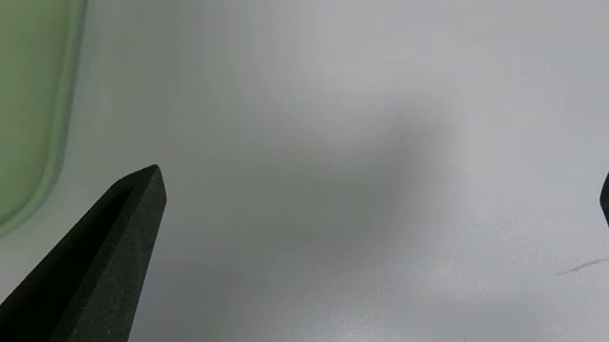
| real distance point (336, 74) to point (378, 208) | 53mm. |
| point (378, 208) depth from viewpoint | 216mm. |
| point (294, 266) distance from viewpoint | 212mm. |
